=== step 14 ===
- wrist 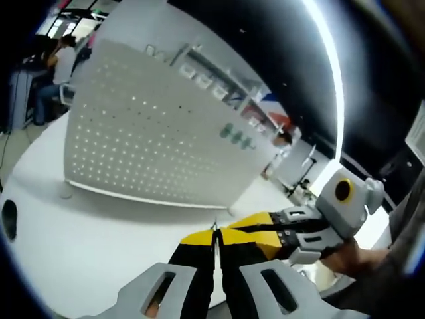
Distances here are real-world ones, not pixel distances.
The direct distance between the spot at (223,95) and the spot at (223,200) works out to 211.5cm.
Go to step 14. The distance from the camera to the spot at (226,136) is 40.9cm.
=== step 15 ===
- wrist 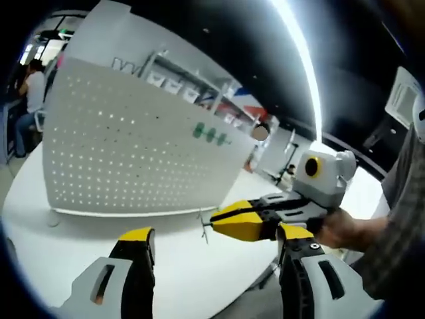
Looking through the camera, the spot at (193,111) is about 34.5cm away.
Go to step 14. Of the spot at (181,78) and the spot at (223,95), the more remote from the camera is the spot at (223,95).
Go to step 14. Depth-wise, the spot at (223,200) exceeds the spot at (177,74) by 37.7cm.
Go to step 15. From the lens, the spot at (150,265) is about 6.9cm away.
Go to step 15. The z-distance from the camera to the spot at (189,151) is 40.1cm.
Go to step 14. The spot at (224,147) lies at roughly 43.0cm from the camera.
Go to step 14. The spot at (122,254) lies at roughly 21.6cm from the camera.
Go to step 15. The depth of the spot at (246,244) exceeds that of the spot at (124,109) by 25.9cm.
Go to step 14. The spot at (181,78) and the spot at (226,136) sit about 21.0cm from each other.
